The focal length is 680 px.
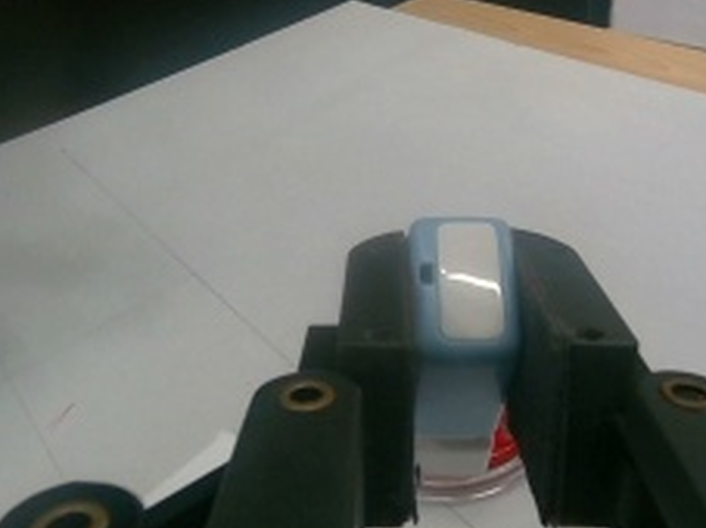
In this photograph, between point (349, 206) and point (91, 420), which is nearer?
point (91, 420)

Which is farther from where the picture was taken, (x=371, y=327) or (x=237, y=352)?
(x=237, y=352)

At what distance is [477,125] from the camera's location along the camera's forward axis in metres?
0.403

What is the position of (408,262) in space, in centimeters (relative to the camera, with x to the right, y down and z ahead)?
(0.8, 0.0, 9.4)

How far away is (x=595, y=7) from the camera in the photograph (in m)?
1.582

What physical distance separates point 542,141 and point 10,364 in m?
0.293

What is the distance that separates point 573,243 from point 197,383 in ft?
0.578

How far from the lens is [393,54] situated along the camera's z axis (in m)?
0.507

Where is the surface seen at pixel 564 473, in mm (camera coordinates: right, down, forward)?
(24, 24, 76)

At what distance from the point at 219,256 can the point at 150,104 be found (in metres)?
0.212

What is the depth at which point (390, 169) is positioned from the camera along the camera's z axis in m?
0.383

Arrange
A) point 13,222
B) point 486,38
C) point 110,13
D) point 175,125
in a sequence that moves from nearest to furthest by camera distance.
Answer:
point 13,222, point 175,125, point 486,38, point 110,13

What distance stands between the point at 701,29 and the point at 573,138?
1419 mm

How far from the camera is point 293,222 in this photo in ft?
1.180

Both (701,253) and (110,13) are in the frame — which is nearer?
(701,253)

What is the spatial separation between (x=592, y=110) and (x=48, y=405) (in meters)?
0.327

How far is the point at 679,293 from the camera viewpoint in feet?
0.884

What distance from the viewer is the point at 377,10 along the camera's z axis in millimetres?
582

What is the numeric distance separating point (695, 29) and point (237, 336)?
5.281 ft

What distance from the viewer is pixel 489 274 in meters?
0.090

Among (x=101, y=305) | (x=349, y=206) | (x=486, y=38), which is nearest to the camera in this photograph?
(x=101, y=305)

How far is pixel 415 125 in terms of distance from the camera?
416 mm

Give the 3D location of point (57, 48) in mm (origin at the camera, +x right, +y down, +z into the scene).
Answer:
(-363, -267, 850)
